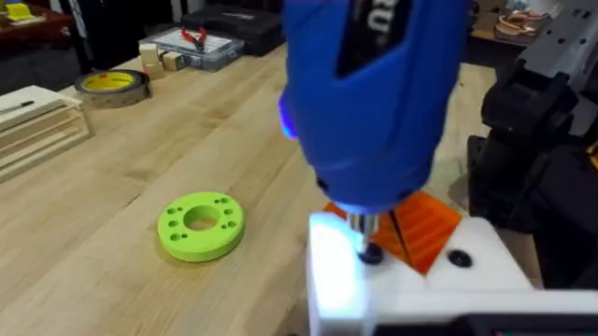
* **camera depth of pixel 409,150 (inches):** 3
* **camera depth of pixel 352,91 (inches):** 3
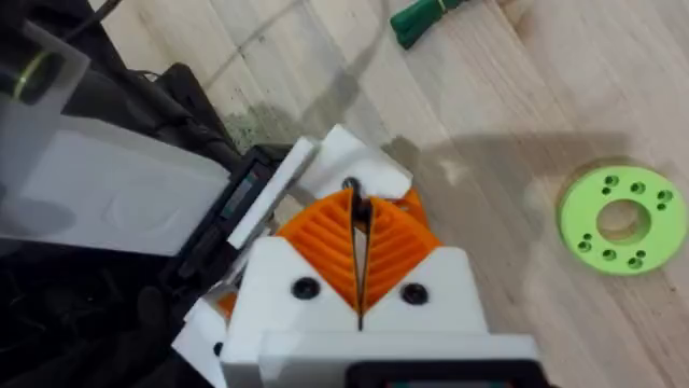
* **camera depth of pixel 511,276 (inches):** 14
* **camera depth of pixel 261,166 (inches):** 8
